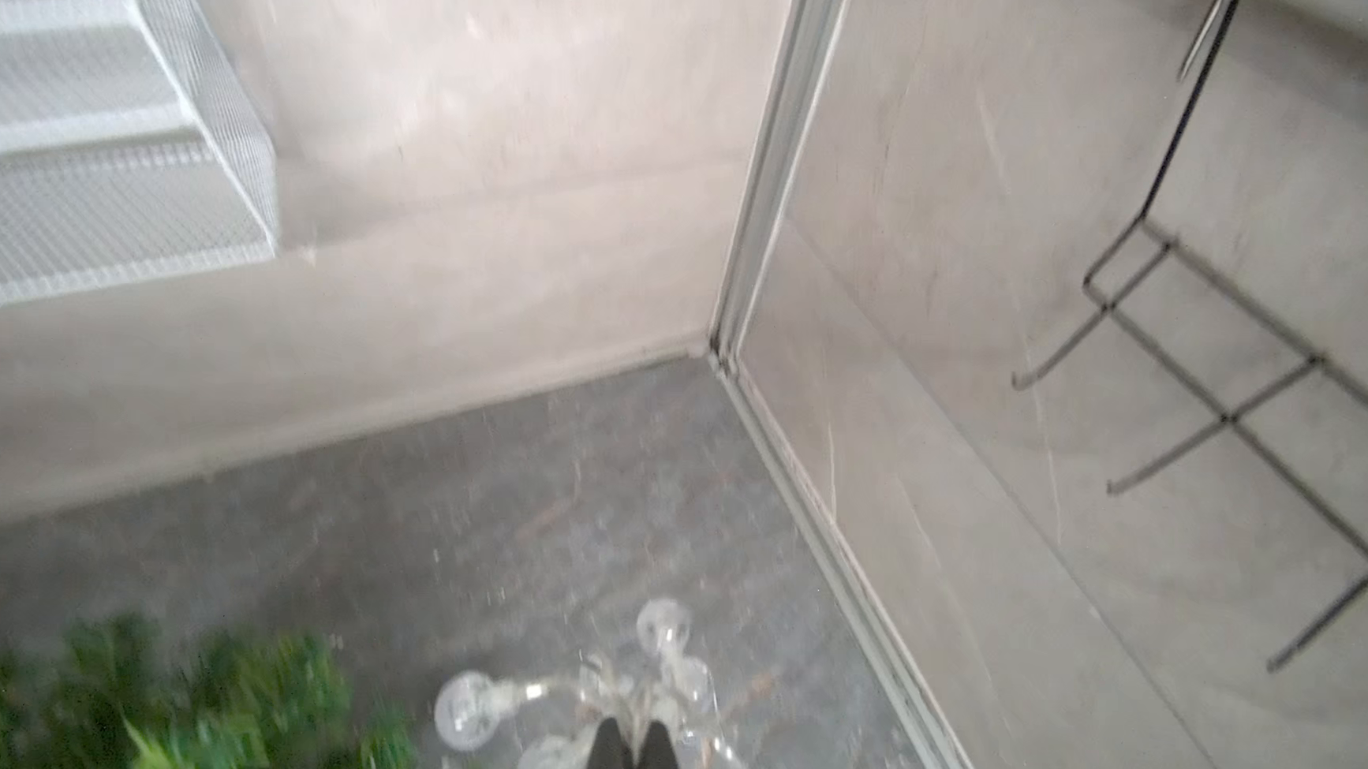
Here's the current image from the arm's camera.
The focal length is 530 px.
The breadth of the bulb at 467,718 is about 5.1 cm.
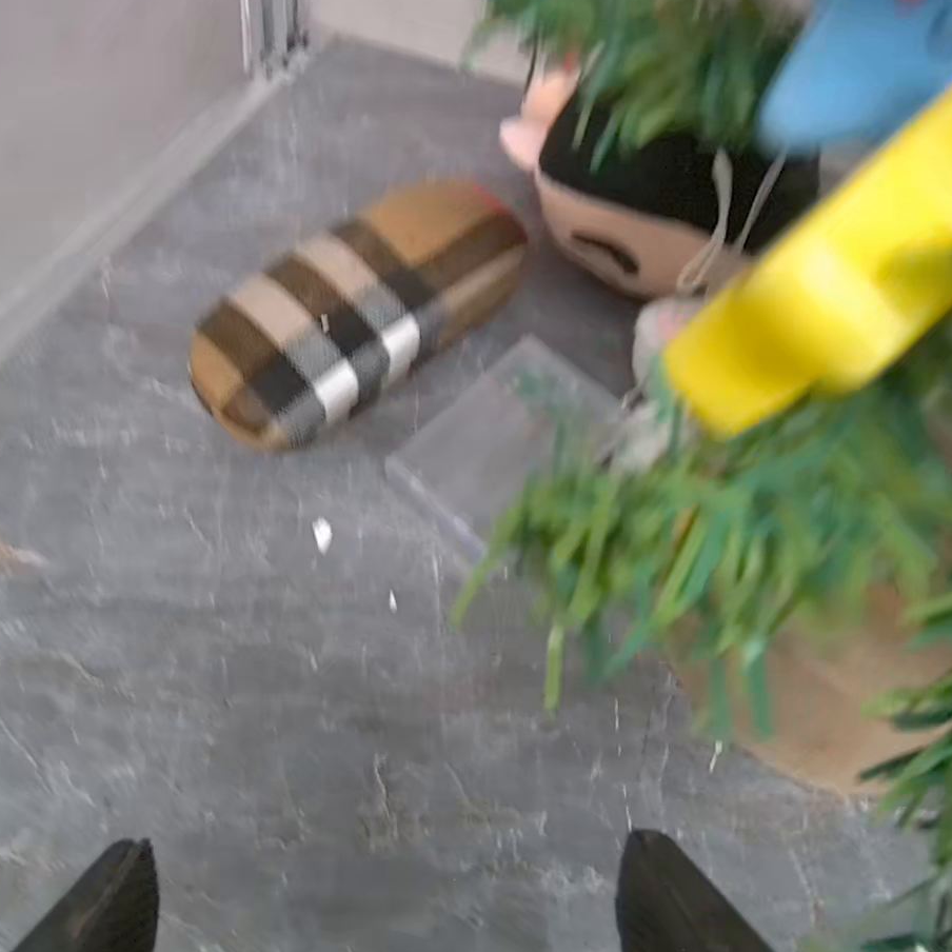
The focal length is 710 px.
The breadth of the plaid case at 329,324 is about 6.4 cm.
